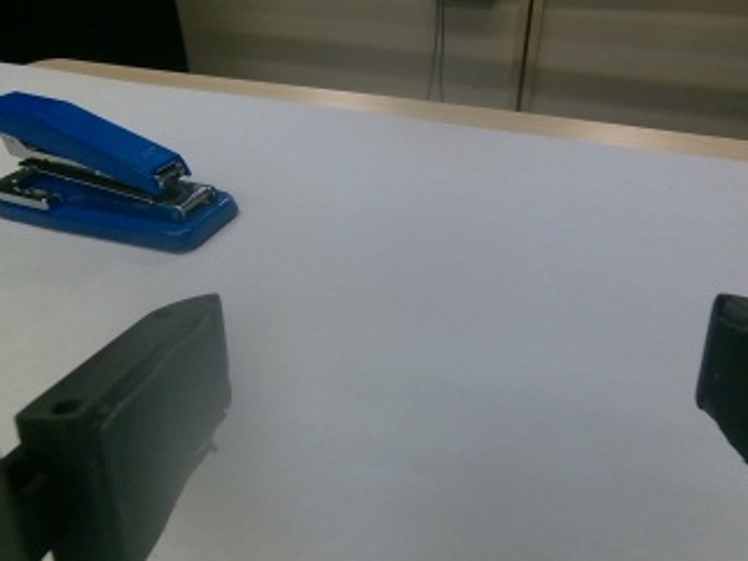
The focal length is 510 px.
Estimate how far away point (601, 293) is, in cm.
22.9
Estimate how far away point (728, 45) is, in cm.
123.3
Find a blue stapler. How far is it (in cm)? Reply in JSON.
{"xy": [97, 185], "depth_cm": 26.4}
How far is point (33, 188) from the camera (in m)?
0.274
